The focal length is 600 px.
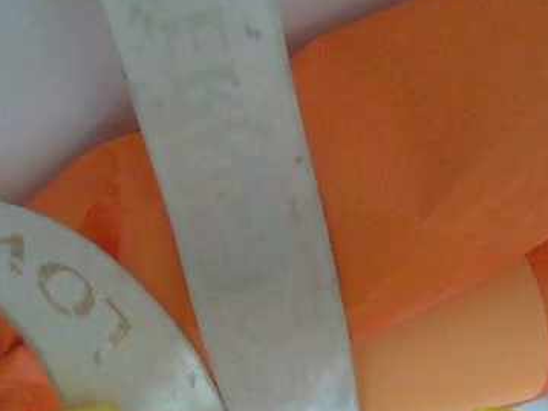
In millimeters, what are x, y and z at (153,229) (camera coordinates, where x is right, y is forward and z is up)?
(-21, 108, -4)

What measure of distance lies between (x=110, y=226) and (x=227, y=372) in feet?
0.112

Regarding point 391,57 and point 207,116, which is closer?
point 207,116

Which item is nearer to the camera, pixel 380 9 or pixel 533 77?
pixel 533 77

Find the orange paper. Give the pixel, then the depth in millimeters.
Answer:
[492,116], 106 millimeters

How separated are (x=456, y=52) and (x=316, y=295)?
5.3 cm

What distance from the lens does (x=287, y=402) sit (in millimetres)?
111

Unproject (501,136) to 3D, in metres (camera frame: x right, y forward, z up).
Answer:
(0.040, 0.105, 0.012)

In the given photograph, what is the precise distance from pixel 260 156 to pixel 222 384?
4.3 cm

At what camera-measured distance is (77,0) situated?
3.98 inches

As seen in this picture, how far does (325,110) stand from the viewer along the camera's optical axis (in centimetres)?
11.4

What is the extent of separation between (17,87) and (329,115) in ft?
0.185

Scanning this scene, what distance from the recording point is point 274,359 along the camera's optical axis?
4.23 inches

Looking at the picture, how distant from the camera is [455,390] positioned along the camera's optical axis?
0.130m

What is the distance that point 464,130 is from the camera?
107 mm

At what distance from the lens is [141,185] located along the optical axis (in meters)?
0.111

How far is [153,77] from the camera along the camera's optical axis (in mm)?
89
